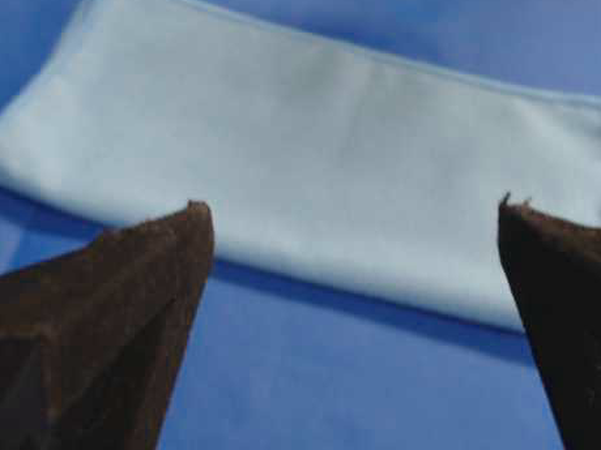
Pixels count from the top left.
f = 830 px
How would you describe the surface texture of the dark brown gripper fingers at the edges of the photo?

Rough and frayed

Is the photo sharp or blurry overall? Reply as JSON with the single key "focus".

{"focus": "blurry"}

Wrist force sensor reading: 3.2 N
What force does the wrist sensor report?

The wrist sensor reports a force of 3.2 N.

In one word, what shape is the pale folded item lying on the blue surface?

Rectangular

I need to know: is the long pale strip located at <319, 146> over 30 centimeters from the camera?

Yep.

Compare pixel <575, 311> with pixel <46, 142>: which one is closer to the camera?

Pixel <575, 311>.

